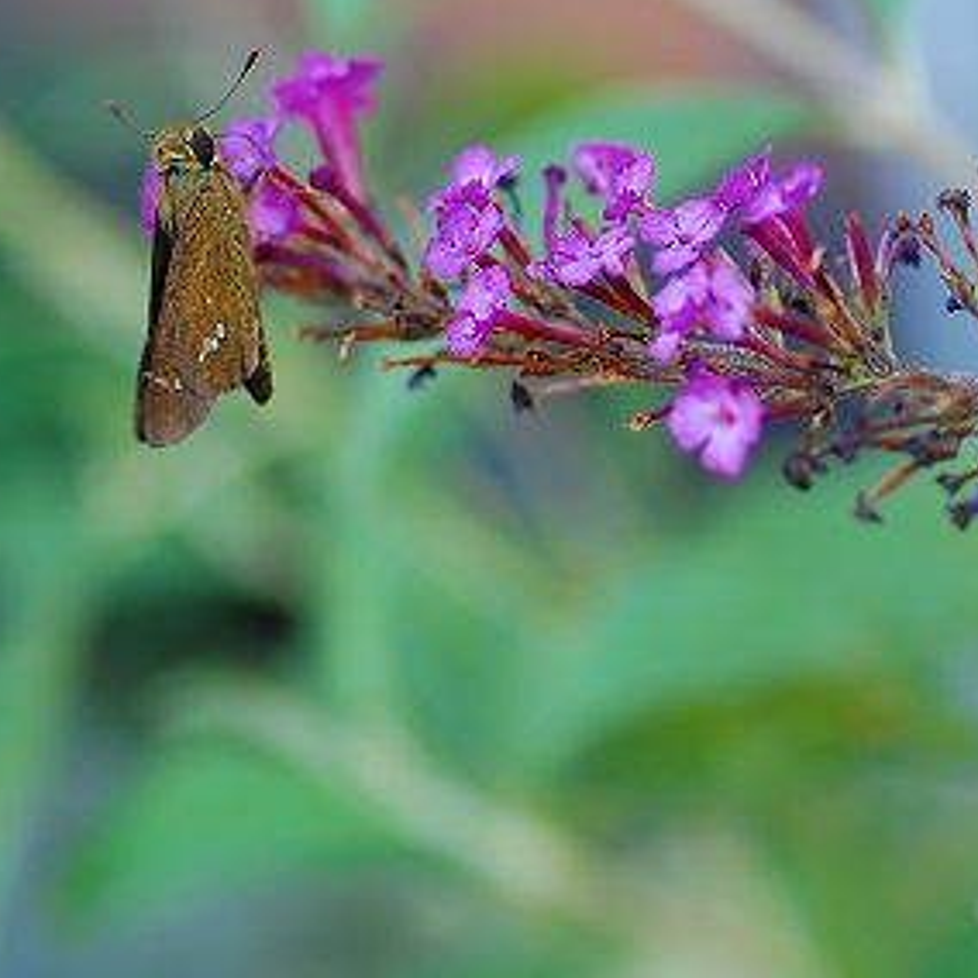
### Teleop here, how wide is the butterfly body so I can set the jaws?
The breadth of the butterfly body is about 0.7 centimetres.

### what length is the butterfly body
The actual length of the butterfly body is close to 2.0 centimetres.

